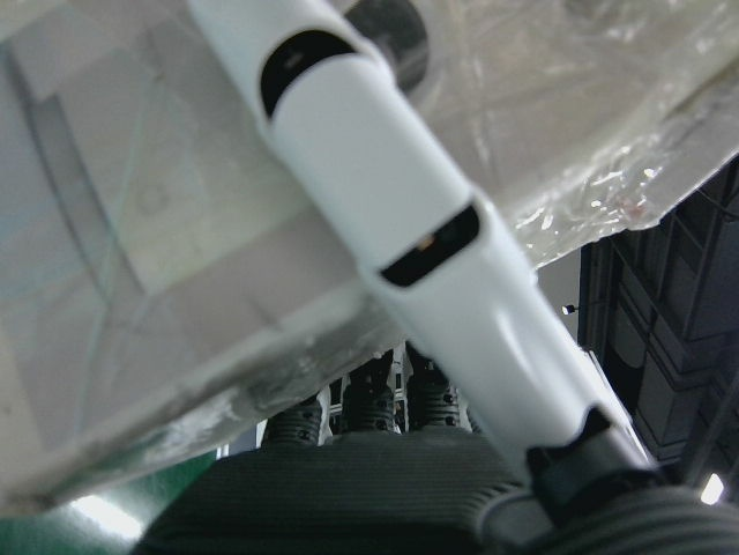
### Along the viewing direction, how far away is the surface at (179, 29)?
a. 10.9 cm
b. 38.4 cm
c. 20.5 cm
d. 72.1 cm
a.

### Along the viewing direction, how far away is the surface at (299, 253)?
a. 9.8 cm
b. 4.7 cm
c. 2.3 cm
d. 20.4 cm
a.

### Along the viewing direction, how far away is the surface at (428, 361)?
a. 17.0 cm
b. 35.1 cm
a.

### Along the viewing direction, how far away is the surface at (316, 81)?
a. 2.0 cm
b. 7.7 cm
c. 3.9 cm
b.

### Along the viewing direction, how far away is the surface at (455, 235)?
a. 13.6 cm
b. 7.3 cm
b.

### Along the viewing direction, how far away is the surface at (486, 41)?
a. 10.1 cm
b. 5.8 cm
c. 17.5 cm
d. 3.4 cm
a.

